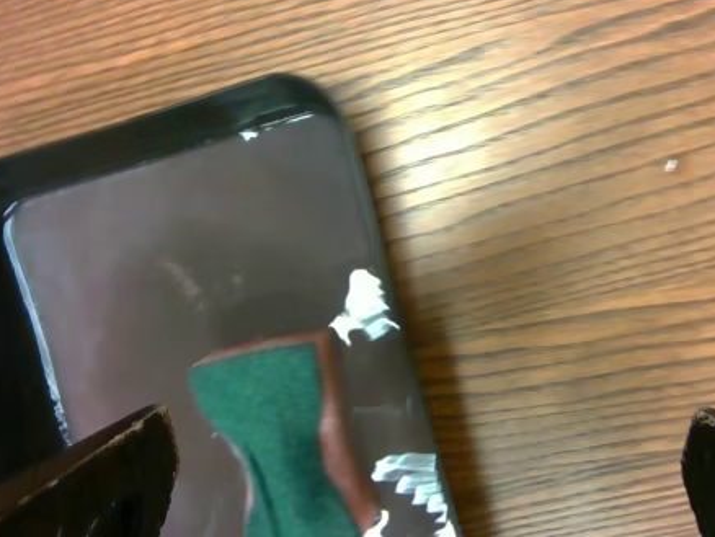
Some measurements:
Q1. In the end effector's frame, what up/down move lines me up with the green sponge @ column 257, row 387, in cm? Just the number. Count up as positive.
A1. -7.2

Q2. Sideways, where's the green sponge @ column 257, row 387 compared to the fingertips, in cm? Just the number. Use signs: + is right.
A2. -7.0

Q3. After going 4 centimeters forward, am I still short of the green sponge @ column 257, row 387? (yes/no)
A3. Yes.

